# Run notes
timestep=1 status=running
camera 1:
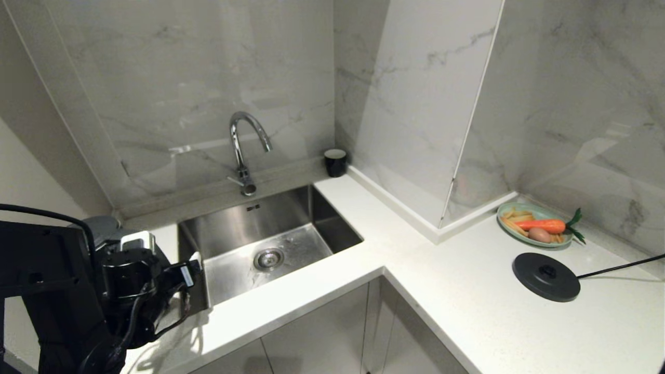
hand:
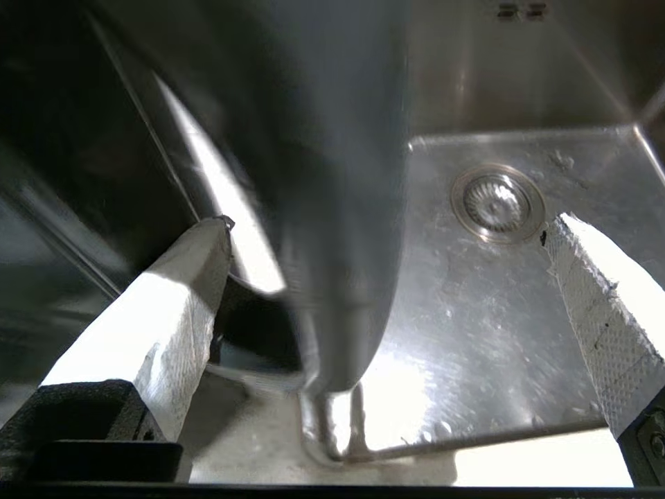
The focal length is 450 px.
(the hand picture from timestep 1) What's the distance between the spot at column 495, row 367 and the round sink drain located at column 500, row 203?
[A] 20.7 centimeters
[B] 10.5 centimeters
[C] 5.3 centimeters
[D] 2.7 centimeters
[A]

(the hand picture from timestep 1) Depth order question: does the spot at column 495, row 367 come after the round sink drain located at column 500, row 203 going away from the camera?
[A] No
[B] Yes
[A]

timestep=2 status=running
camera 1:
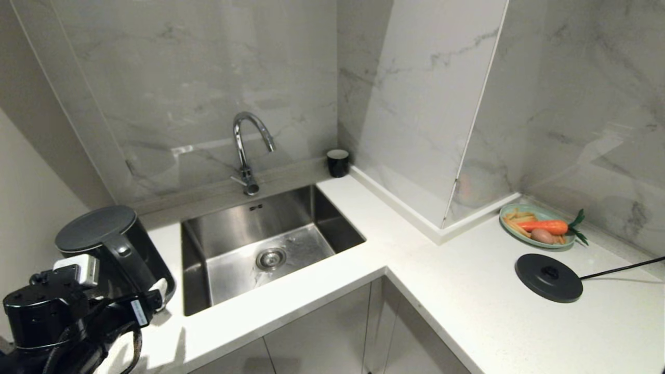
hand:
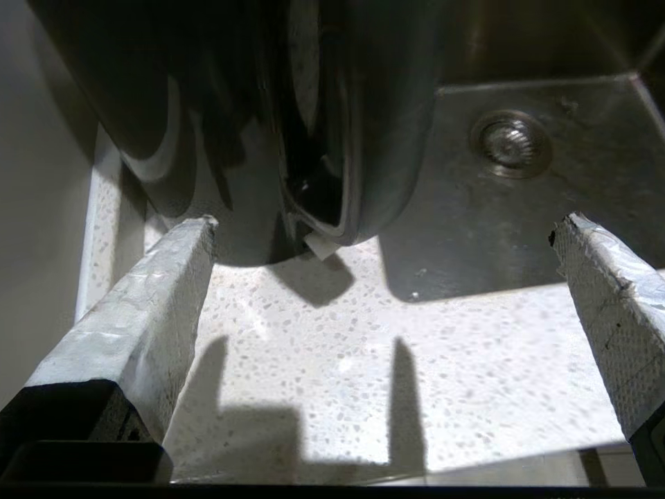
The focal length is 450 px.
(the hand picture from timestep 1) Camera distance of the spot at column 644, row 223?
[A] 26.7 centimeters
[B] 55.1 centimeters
[B]

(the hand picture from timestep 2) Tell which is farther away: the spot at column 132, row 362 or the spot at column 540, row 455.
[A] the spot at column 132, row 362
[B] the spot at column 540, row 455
[B]

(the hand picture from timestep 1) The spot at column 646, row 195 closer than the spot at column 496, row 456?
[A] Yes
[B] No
[B]

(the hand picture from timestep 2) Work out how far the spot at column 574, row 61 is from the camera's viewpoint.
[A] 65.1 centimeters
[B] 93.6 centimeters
[A]

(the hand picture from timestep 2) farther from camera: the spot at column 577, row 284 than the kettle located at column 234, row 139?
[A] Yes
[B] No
[B]

